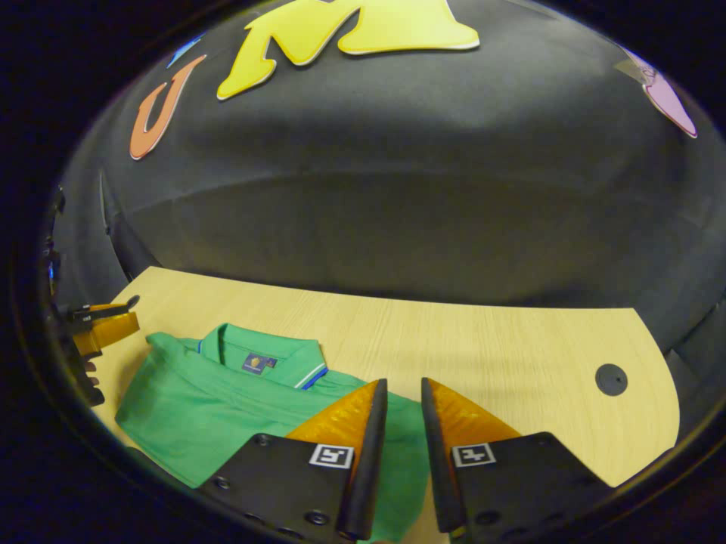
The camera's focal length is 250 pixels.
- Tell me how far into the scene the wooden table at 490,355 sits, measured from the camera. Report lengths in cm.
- roughly 21.7 cm
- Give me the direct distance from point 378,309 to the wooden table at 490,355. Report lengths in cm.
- roughly 15.1 cm
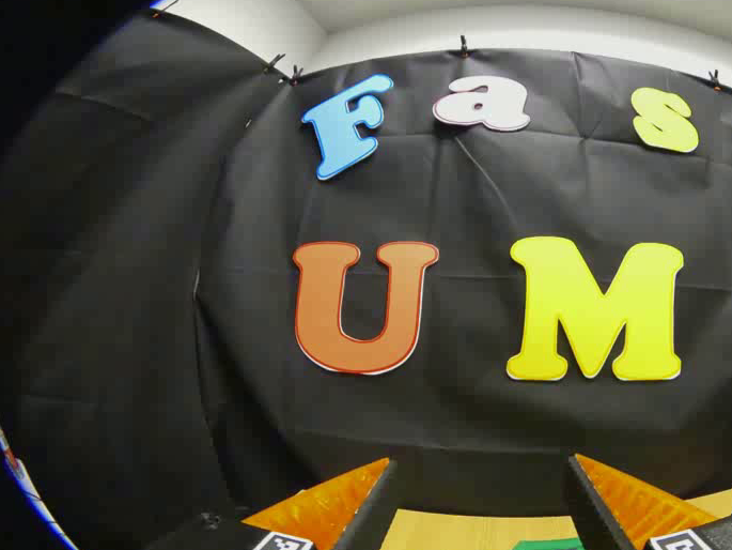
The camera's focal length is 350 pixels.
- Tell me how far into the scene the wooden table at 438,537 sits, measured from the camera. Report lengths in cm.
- roughly 42.8 cm
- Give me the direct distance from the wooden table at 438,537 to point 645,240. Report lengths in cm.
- roughly 76.0 cm
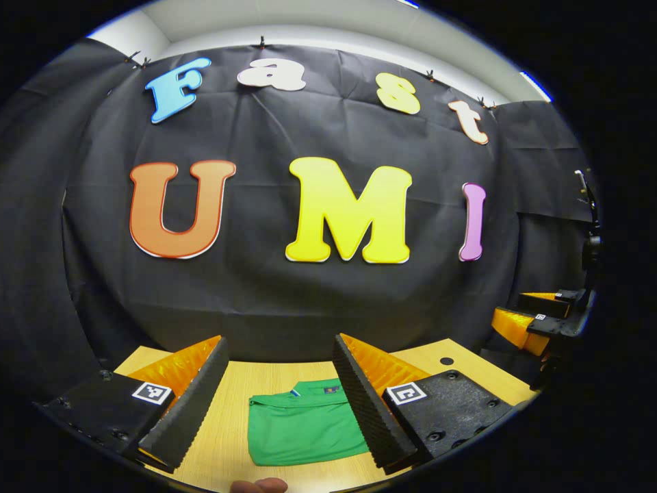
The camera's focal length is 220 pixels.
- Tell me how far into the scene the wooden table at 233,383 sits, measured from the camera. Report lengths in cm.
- roughly 39.3 cm
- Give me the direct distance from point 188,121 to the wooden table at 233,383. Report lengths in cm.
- roughly 83.0 cm
